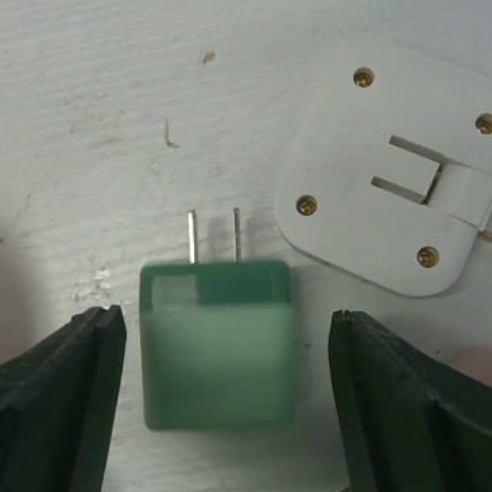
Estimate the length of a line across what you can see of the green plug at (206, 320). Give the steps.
True size ≈ 4.0 cm
Opposite edges: (140, 323), (292, 317)
Size in the image = sqrt((292 - 140)^2 + (323 - 317)^2) = 152 px
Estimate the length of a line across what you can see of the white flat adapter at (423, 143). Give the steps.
True size ≈ 6.8 cm
Opposite edges: (372, 284), (453, 65)
Size in the image = sqrt((453 - 372)^2 + (284 - 65)^2) = 233 px
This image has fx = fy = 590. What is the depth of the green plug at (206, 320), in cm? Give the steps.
Depth = focal length * true size / size in the image = 590 * 4.0 / 152 = 15.5 cm
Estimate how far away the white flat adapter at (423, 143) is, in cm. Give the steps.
Depth = focal length * true size / size in the image = 590 * 6.8 / 233 = 17.2 cm
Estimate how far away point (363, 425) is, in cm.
11.1
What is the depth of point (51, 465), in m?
0.092
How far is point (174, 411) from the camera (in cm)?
15.4
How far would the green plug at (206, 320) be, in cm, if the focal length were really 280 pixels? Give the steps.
Depth = focal length * true size / size in the image = 280 * 4.0 / 152 = 7.4 cm
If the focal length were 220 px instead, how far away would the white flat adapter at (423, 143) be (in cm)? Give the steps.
Depth = focal length * true size / size in the image = 220 * 6.8 / 233 = 6.4 cm
